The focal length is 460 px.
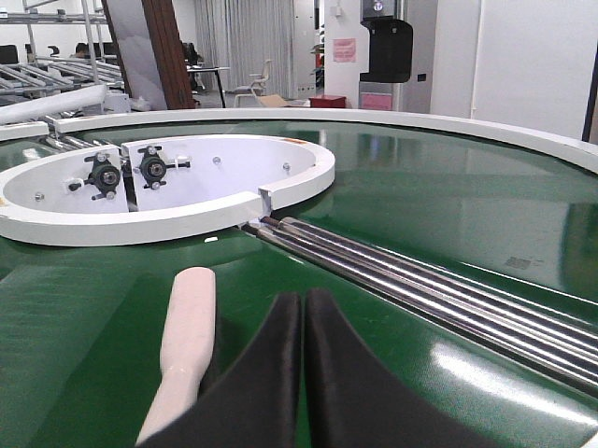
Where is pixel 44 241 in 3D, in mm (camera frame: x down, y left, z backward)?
(45, 335, -614)

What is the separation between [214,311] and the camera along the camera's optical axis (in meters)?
0.37

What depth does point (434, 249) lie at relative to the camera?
0.58 meters

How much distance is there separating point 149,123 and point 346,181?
3.244ft

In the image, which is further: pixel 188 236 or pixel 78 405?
pixel 188 236

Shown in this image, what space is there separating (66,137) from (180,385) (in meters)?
1.32

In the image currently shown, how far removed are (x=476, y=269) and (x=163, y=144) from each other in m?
0.82

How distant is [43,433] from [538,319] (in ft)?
1.37

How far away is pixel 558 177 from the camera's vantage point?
840 millimetres

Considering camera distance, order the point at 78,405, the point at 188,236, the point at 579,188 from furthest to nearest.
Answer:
the point at 579,188, the point at 188,236, the point at 78,405

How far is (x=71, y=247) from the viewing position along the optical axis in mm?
612

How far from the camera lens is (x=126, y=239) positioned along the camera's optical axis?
0.61m

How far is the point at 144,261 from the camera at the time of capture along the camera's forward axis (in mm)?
571

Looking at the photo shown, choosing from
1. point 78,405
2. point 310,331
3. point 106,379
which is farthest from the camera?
point 106,379

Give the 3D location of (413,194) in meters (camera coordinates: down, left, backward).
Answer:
(-0.022, -0.196, -0.791)

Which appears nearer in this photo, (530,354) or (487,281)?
(530,354)

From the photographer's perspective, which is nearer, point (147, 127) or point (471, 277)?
point (471, 277)

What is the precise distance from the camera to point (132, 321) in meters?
0.45

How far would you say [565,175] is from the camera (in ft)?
2.81

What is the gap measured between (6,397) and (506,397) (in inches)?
14.87

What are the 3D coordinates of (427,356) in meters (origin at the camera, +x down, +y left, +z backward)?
(0.124, -0.107, -0.385)

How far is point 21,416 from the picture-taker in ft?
1.11

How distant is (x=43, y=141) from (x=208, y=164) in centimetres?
55.3
